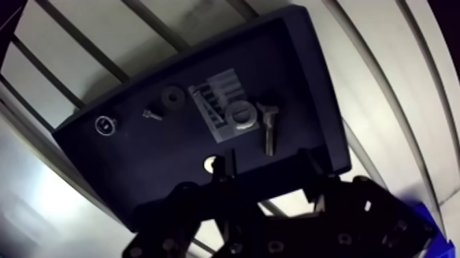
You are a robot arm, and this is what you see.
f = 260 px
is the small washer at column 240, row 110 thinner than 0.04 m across yes
